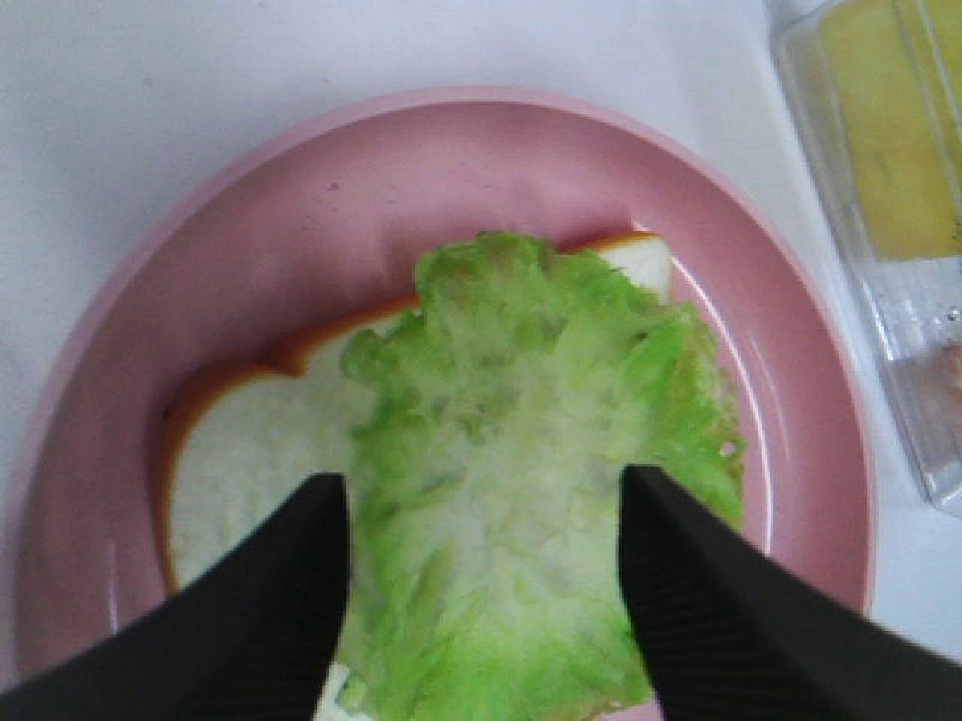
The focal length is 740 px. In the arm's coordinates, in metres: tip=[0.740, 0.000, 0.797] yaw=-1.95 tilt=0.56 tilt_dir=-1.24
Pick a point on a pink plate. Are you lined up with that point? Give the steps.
Pink plate: at (308, 233)
Spot straight below the gripper: (396, 475)
Error right in the image ≈ -0.014 m
Error up in the image ≈ 0.051 m
Image right, in the arm's axes = (cos(yaw), sin(yaw)) = (cos(-1.95), sin(-1.95)) = (-0.370, -0.929)
Image up, in the arm's axes = (-sin(yaw), cos(yaw)) = (0.929, -0.370)
Move = error right × image right + error up × image up = -0.014 × (-0.370, -0.929) + 0.051 × (0.929, -0.370) = (0.053, -0.006) m
New position = tip + move = (0.740, 0.000) + (0.053, -0.006) = (0.793, -0.006) m
Length of the move = √(0.053² + (-0.006)²) = 0.053 m
Lined up (within 0.02 m)? 0.053 ≥ 0.02, so no
